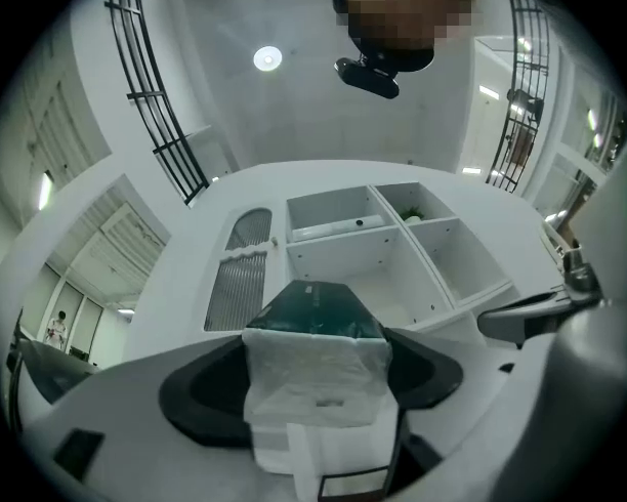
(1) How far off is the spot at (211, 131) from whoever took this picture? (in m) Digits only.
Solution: 2.355
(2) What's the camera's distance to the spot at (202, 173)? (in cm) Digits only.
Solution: 198.8
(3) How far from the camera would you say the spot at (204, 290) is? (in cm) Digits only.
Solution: 41.9
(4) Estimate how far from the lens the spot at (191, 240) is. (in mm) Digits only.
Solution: 1079
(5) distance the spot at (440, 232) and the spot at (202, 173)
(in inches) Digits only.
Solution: 115.3
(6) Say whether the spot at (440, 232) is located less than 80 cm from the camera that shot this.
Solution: Yes.
